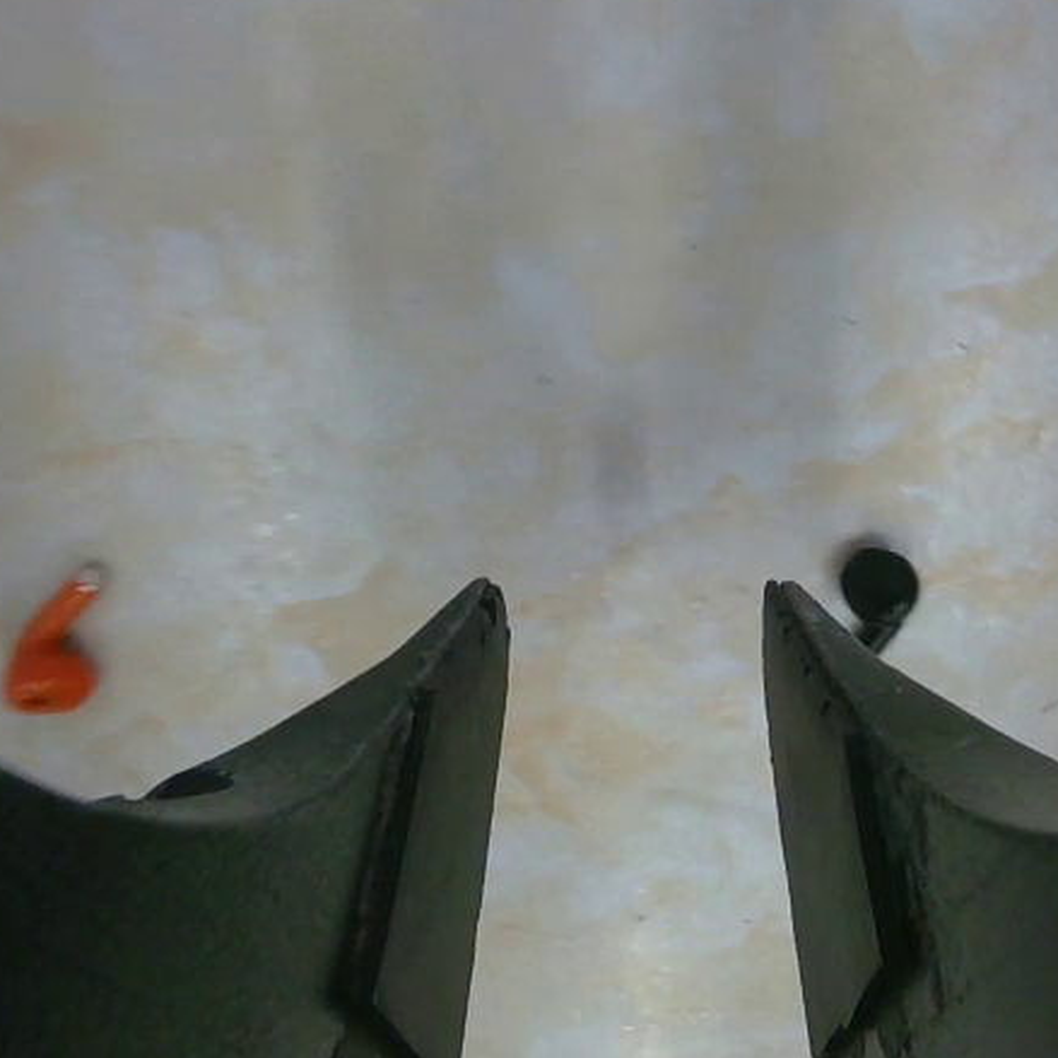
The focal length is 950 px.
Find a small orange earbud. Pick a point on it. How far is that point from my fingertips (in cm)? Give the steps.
Where the fingertips would meet: at (637, 607), depth ≈ 14.9 cm
Small orange earbud: at (54, 678), depth ≈ 18.9 cm
Forward = object depth - fingertip depth = 18.9 - 14.9 = 4.0 cm
Right of the fingertips ≈ -11.8 cm
Down from the fingertips ≈ 2.0 cm
Distance = sqrt(forward^2 + right^2 + down^2) = sqrt(4.0^2 + (-11.8)^2 + 2.0^2) = 12.6 cm
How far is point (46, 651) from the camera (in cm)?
18.9
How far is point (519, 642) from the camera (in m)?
0.20
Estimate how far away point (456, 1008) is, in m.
0.11
